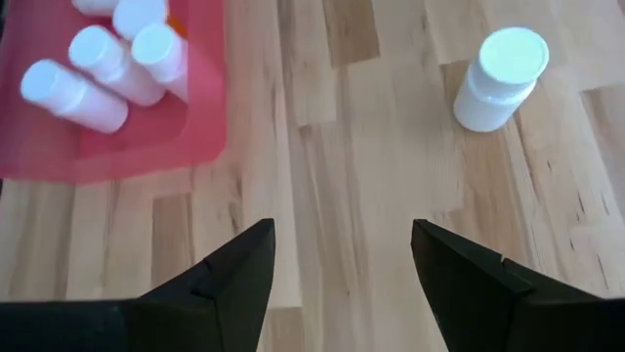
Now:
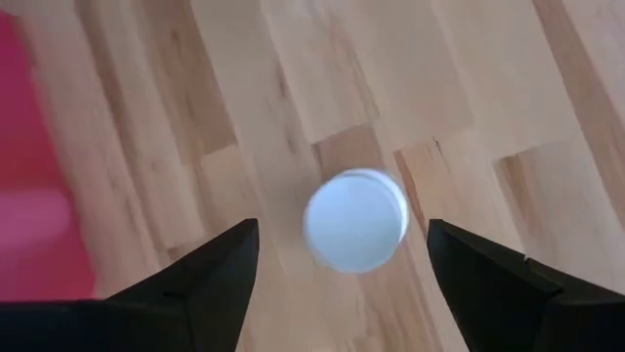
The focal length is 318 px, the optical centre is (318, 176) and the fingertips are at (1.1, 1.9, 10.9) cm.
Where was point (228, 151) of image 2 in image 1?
[371, 62]
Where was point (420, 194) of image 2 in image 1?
[521, 110]
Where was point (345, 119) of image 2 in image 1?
[469, 52]
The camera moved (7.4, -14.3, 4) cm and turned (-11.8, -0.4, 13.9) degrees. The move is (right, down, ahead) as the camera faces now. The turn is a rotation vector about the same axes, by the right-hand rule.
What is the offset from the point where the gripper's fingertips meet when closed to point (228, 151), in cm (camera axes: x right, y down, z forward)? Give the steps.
In image 1: (371, 62)
Lens distortion: small
With the camera's turn undone = (371, 62) rotated by (11.8, 0.4, -13.9) degrees = (339, -30)
Disparity in y = -30 - 151 = -181 px
Pixels from centre = -30 - 176 = -206 px
Depth = (focal length * move down - pixels from centre * move ahead) / disparity = (318 * (-14.3) - (-206) * 4) / (-181) = (-4547.4 - (-824)) / (-181) = -3723.4 / (-181) = 20.6 cm
Right of the camera = (x - centre x) * depth / focal length = (228 - 318) * 20.6 / 318 = -5.8 cm
Down from the camera = (y - centre y) * depth / focal length = (151 - 176) * 20.6 / 318 = -1.6 cm
Offset = (right, down, depth) - fingertips = (-5.8, -1.6, 20.6) - (1.1, 1.9, 10.9) = (-6.9, -3.5, 9.7) cm
If I closed now, would that point be between the fingertips? no
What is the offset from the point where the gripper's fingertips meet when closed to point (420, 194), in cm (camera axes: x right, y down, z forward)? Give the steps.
In image 1: (521, 110)
Lens distortion: small
With the camera's turn undone = (521, 110) rotated by (11.8, 0.4, -13.9) degrees = (510, -16)
Disparity in y = -16 - 194 = -210 px
Pixels from centre = -16 - 176 = -192 px
Depth = (focal length * move down - pixels from centre * move ahead) / disparity = (318 * (-14.3) - (-192) * 4) / (-210) = (-4547.4 - (-768)) / (-210) = -3779.4 / (-210) = 18.0 cm
Right of the camera = (x - centre x) * depth / focal length = (420 - 318) * 18.0 / 318 = 5.8 cm
Down from the camera = (y - centre y) * depth / focal length = (194 - 176) * 18.0 / 318 = 1.0 cm
Offset = (right, down, depth) - fingertips = (5.8, 1.0, 18.0) - (1.1, 1.9, 10.9) = (4.7, -0.9, 7.1) cm
If I closed now, would that point be between the fingertips? no
